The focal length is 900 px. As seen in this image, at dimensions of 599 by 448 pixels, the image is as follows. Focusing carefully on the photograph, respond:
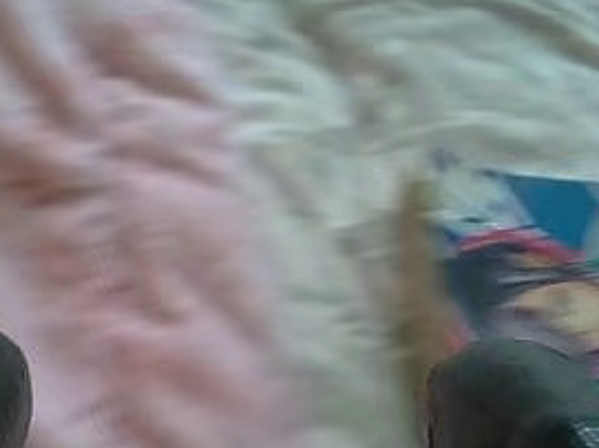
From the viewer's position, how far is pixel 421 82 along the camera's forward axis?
1.211ft

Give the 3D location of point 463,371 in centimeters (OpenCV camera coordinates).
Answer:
(1.7, 1.6, 9.7)

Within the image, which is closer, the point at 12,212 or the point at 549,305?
the point at 12,212

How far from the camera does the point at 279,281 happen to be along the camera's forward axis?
274 millimetres

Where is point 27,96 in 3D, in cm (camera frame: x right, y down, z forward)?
(-7.9, -3.7, 25.6)

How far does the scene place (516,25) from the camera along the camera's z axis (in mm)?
409

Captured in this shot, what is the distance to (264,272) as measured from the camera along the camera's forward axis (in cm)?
25.2

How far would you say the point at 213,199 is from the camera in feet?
0.857

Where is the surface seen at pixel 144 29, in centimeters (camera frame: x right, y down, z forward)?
(-5.3, -6.5, 30.3)

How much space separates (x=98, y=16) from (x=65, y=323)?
12.3 centimetres

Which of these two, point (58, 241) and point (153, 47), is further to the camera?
point (153, 47)

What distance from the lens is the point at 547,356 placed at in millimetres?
92

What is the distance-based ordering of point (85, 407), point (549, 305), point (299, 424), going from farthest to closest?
point (549, 305)
point (299, 424)
point (85, 407)

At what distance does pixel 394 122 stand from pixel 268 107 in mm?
48

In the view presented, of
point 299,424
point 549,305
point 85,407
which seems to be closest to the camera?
point 85,407

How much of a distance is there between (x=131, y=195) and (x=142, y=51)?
2.60 inches

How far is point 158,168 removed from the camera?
26.1cm

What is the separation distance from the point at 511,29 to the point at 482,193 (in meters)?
0.123

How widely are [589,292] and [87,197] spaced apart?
0.512ft

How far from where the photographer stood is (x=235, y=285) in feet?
0.790

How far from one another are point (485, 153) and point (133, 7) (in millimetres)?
138

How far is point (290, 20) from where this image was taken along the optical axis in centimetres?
38.7
